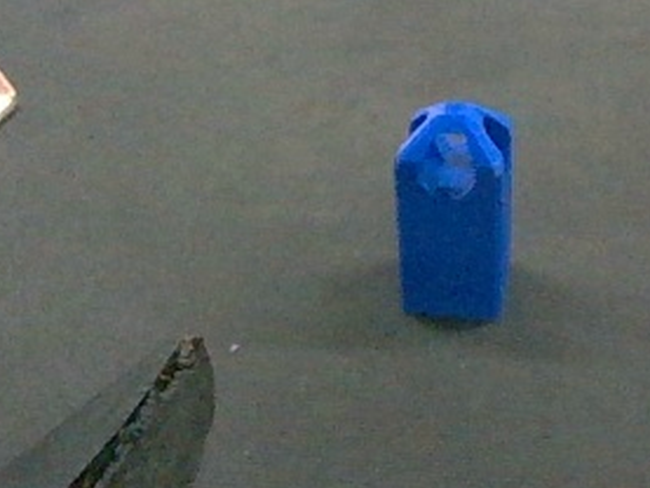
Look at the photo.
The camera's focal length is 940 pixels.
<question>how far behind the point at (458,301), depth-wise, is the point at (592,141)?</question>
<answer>13.2 centimeters</answer>
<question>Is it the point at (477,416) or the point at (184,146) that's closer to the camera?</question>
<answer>the point at (477,416)</answer>
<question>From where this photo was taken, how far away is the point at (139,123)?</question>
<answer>60.5 centimeters</answer>
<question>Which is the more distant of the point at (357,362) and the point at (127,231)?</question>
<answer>the point at (127,231)</answer>
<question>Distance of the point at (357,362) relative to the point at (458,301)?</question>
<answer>5.0 centimeters</answer>
